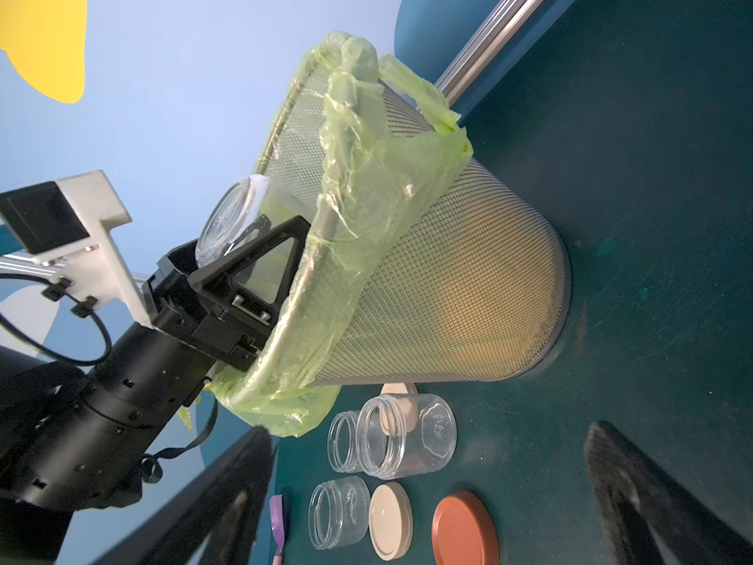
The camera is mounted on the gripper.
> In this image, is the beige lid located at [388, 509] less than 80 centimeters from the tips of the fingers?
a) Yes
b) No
a
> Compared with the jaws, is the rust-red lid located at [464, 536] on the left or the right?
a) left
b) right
b
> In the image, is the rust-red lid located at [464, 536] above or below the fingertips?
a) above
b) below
b
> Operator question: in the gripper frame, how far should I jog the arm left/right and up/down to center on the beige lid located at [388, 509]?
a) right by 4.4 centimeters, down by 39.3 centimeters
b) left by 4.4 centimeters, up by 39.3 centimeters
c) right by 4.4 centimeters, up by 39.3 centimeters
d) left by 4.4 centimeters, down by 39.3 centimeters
d
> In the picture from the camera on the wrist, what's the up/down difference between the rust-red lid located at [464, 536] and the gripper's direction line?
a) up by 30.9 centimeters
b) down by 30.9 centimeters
b
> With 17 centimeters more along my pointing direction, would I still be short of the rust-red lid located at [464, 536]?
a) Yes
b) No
b
